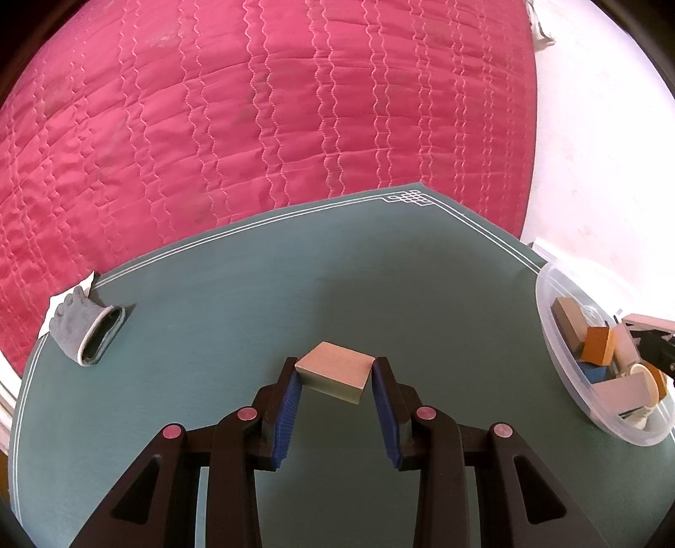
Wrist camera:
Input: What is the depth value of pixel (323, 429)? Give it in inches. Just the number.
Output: 5.6
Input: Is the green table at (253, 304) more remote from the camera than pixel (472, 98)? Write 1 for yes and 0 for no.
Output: 0
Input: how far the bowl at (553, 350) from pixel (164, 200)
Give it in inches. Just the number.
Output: 19.2
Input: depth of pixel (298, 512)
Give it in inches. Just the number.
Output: 4.1
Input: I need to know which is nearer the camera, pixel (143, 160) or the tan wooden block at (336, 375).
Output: tan wooden block at (336, 375)
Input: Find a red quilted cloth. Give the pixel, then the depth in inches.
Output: (274, 127), 12.8 inches
